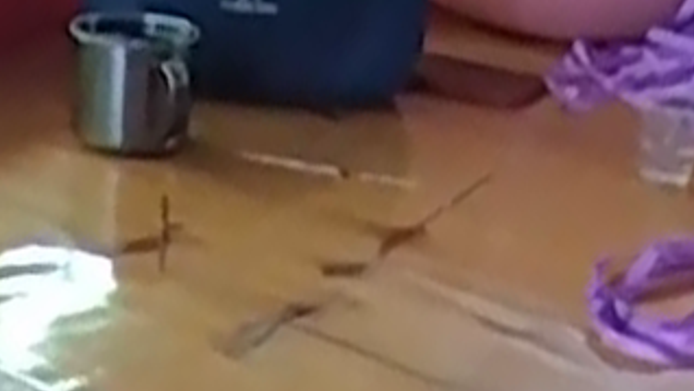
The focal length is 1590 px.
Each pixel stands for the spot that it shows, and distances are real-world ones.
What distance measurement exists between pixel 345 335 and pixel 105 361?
0.128 meters

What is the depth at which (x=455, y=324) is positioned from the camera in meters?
0.828

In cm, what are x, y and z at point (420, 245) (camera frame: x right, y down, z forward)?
(4.3, 3.0, 95.8)

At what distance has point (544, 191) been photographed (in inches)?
44.84

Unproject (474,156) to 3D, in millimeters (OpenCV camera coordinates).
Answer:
(95, -30, 1209)

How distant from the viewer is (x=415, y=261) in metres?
0.932

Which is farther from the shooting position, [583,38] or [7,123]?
[583,38]

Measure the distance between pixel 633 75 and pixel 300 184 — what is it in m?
0.431

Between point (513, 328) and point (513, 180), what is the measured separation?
342 millimetres

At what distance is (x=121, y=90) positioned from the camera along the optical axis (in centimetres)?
102.7

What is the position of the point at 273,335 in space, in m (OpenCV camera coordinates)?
(-0.037, 0.070, 0.800)

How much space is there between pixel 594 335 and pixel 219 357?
0.202 m

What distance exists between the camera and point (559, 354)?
811 millimetres

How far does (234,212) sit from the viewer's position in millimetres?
957

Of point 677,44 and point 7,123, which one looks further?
point 677,44

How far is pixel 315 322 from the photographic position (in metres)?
0.828

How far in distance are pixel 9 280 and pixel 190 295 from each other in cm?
10.6

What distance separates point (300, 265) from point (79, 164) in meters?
0.217

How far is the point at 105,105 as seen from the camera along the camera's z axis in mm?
1037

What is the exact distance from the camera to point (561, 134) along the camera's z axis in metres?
1.194
